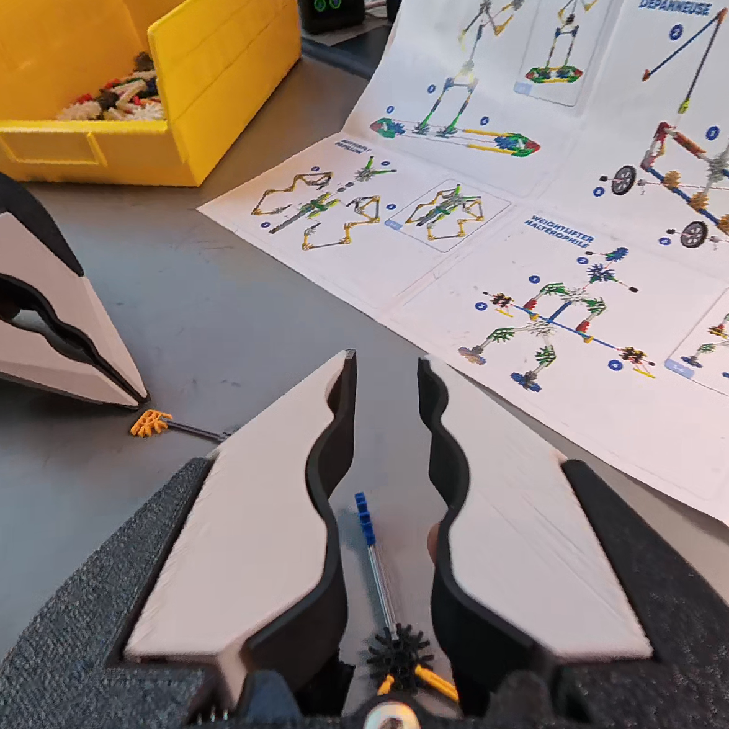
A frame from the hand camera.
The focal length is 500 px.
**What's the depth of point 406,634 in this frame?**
It's 0.165 m away.

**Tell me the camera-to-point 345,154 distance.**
Estimated at 0.418 m.

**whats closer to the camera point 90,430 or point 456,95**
Point 90,430 is in front.

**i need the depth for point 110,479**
The depth is 0.233 m.

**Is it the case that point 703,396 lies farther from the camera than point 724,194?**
No

